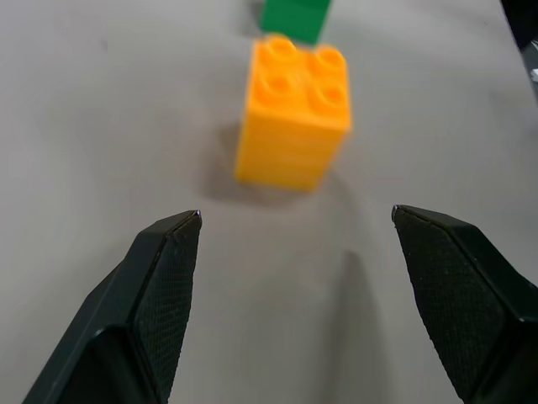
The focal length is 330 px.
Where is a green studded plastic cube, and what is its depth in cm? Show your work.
Position in the image: (293, 17)
Opposite edges: (260, 22), (324, 22)
Size in the image = 324 − 260 = 64 px
Real size ≈ 3.2 cm
Distance = focal length × real size ÷ size in the image = 330 × 3.2 ÷ 64 = 16.5 cm
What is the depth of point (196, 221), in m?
0.097
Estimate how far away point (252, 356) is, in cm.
9.0
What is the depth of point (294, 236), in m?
0.114
